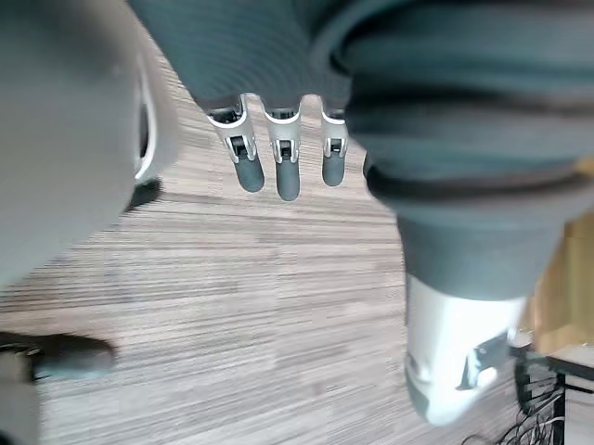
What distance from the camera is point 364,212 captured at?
2.535 ft

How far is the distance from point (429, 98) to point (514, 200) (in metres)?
0.024

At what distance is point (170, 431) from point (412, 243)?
64.4 cm

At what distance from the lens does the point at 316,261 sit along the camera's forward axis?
2.267 ft

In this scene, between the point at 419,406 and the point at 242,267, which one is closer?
the point at 419,406

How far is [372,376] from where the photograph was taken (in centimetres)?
78.0

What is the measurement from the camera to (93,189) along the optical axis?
0.481ft

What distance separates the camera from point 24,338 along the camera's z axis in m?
0.414

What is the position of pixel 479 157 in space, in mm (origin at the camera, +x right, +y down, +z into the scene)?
(30, -12, 48)

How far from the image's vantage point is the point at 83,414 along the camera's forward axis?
45.0 centimetres

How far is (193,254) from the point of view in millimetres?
541

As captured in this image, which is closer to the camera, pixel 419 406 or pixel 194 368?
pixel 419 406

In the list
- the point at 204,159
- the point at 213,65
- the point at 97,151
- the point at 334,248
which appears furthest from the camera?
the point at 334,248

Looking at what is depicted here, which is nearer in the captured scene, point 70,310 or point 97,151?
point 97,151

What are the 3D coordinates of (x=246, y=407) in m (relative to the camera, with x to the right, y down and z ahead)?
(-0.125, 0.377, 0.593)

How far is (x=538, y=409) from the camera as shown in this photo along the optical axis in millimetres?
1261

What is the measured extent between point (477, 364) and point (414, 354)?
0.55 inches

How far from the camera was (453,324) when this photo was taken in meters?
0.064

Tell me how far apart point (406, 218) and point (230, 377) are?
0.624 meters

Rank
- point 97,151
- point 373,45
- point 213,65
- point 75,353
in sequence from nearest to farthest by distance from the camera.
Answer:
1. point 373,45
2. point 213,65
3. point 97,151
4. point 75,353

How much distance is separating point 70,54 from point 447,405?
0.616 feet

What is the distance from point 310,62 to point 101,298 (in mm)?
546

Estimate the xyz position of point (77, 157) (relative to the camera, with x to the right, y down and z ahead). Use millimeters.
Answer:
(-106, -34, 130)
